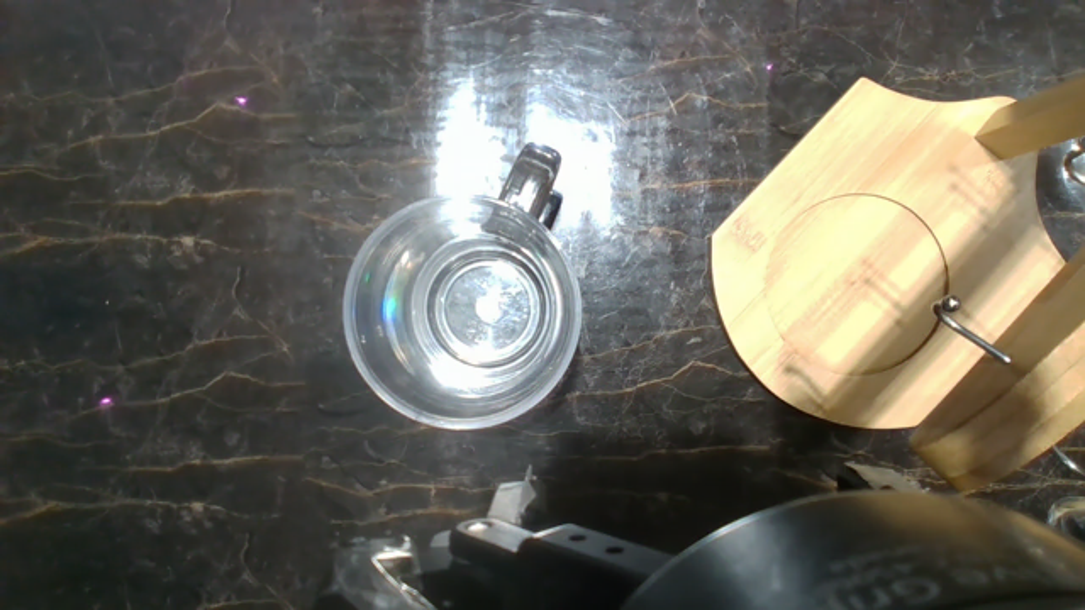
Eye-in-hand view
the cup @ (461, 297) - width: 91 millimetres
